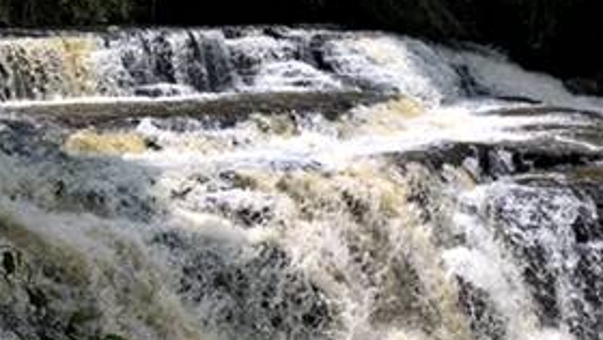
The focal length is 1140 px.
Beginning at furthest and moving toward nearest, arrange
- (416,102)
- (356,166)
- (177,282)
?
(416,102)
(356,166)
(177,282)

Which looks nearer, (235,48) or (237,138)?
(237,138)

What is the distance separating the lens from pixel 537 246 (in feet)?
20.5

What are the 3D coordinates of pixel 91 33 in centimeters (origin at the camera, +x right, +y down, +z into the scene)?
(-168, -110, 943)

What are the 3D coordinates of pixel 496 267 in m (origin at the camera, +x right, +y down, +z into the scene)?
(1.07, 0.54, 6.18)

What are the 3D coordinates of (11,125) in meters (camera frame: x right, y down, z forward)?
(-1.70, -0.26, 6.94)

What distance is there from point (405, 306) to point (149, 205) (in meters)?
1.42

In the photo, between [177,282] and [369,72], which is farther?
[369,72]

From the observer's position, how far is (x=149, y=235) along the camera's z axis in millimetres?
5510

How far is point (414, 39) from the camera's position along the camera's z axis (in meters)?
11.7

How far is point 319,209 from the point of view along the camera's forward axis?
6010 millimetres

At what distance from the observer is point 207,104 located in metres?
8.33

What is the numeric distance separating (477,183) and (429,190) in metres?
0.49

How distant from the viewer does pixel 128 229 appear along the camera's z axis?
5516mm

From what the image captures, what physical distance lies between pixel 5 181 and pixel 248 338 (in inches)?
54.9

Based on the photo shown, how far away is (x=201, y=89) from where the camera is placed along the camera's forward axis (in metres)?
9.54

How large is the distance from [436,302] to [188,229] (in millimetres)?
1394

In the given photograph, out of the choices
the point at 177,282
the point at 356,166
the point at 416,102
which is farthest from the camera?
the point at 416,102

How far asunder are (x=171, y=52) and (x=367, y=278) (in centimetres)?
411

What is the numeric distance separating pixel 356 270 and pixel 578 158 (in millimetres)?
2113

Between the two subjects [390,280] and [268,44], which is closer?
[390,280]

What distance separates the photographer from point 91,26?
1130cm

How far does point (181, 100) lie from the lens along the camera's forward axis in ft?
28.9
